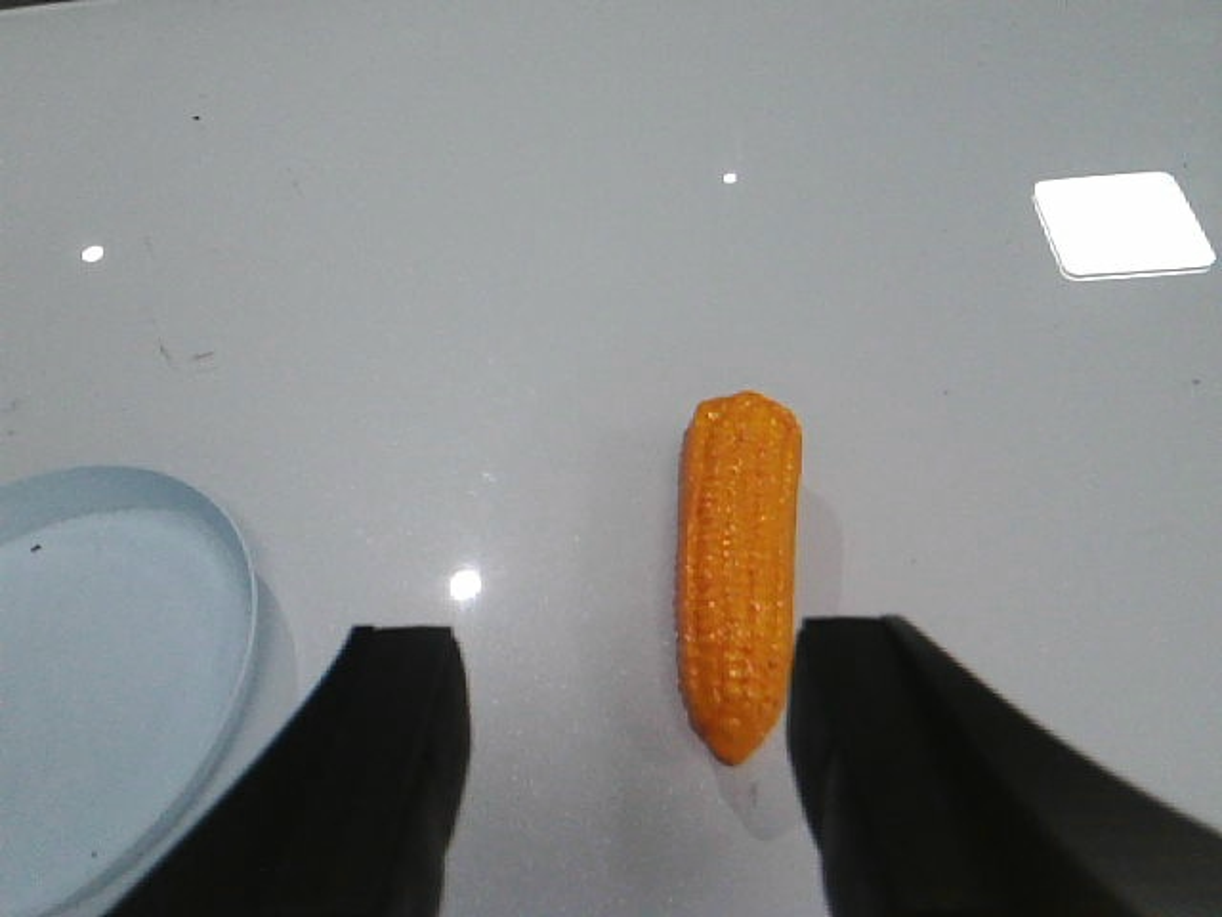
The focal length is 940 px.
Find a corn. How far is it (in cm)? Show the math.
Position in the image: (745, 438)
Edge pixels: (727, 763), (744, 393)
Size in the image = sqrt((744 - 727)^2 + (763 - 393)^2) = 370 px
Actual size ≈ 13.6 cm
Depth = focal length * actual size / size in the image = 940 * 13.6 / 370 = 34.6 cm
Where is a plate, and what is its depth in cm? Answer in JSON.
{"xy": [128, 597], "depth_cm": 38.0}
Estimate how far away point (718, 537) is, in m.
0.33
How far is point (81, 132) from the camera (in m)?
0.60
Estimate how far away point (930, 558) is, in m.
0.36
